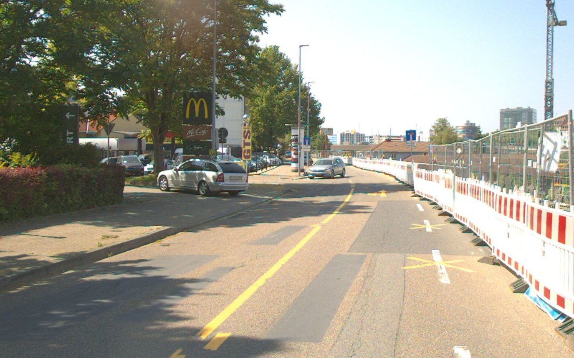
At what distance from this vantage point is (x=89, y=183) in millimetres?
18229

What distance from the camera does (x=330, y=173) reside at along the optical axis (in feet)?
165

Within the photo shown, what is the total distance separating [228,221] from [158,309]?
1064 cm

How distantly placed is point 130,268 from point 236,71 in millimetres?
26014

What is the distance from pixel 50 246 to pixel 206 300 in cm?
529

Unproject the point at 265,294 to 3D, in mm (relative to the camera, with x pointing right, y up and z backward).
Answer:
(-244, -1262, -7795)

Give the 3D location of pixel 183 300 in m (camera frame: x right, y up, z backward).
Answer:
(-1.15, -1.28, -7.58)

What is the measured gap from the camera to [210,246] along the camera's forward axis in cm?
1234

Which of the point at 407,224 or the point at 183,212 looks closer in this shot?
the point at 407,224

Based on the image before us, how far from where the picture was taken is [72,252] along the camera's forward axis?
35.6ft

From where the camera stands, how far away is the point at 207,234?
14.4 m

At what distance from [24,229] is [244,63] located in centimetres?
2184

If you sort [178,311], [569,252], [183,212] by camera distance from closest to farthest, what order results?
[569,252] → [178,311] → [183,212]

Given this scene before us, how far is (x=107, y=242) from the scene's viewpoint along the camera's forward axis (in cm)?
1229

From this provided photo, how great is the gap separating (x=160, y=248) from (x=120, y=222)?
12.9 ft

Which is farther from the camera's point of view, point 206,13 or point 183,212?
point 206,13

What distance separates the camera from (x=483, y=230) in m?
12.3

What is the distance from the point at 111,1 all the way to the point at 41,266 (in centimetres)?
1841

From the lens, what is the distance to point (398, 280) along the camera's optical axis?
27.8 ft

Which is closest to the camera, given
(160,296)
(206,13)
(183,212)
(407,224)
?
(160,296)

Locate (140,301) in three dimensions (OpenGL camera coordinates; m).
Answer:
(-1.62, -1.29, -7.58)

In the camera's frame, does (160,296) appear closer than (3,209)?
Yes

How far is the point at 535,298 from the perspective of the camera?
7379 mm
